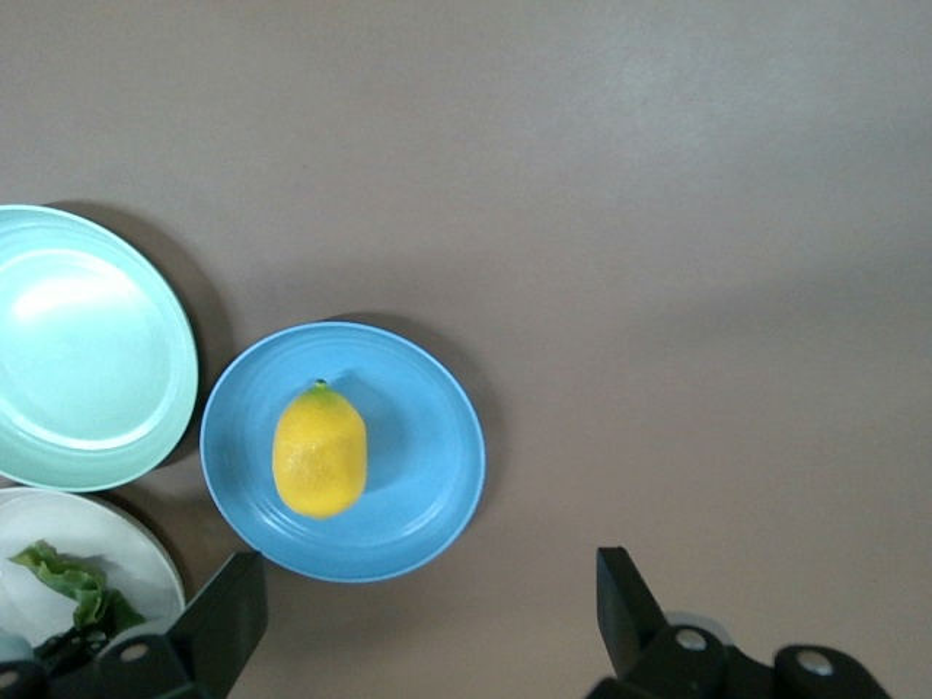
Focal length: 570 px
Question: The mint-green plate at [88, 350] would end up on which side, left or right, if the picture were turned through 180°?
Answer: Right.

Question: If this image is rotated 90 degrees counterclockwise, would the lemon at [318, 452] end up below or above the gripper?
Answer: Below.

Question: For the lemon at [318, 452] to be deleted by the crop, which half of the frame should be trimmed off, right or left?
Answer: Left.

